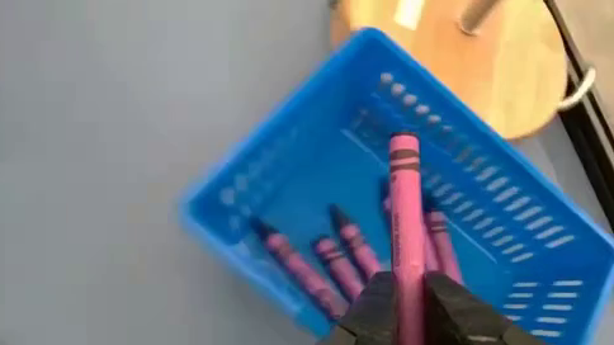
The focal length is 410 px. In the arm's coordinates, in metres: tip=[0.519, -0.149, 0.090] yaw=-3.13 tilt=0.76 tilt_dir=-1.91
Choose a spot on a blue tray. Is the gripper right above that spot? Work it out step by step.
Blue tray: pixel (282, 202)
Spot straight below the gripper: (330, 329)
Gap right in the image ~ -0.026 m
Gap up in the image ~ 0.057 m
Image right, in the arm's axes = (cos(yaw), sin(yaw)) = (cos(-3.13), sin(-3.13)) = (-1.000, -0.012)
Image up, in the arm's axes = (-sin(yaw), cos(yaw)) = (0.012, -1.000)
Move = gap right * image right + gap up * image up = -0.026 * (-1.000, -0.012) + 0.057 * (0.012, -1.000) = (0.027, -0.057) m
New position = tip + move = (0.519, -0.149) + (0.027, -0.057) = (0.546, -0.206) m
Distance to move = sqrt(0.027**2 + (-0.057)**2) = 0.063 m
Lined up (within 0.02 m)? 0.063 >= 0.02, so no
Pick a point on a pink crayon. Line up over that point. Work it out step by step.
Pink crayon: pixel (401, 217)
Spot straight below the gripper: (330, 329)
Gap right in the image ~ -0.005 m (measured in the arm's xy plane; from this camera angle, the point appears right of the landing spot)
Gap up in the image ~ 0.019 m
Image right, in the arm's axes = (cos(yaw), sin(yaw)) = (cos(-3.13), sin(-3.13)) = (-1.000, -0.012)
Image up, in the arm's axes = (-sin(yaw), cos(yaw)) = (0.012, -1.000)
Move = gap right * image right + gap up * image up = -0.005 * (-1.000, -0.012) + 0.019 * (0.012, -1.000) = (0.005, -0.019) m
New position = tip + move = (0.519, -0.149) + (0.005, -0.019) = (0.524, -0.168) m
Distance to move = sqrt(0.005**2 + (-0.019)**2) = 0.01965 m
Lined up before moving (within 0.02 m)? 0.01965 < 0.02, so yes
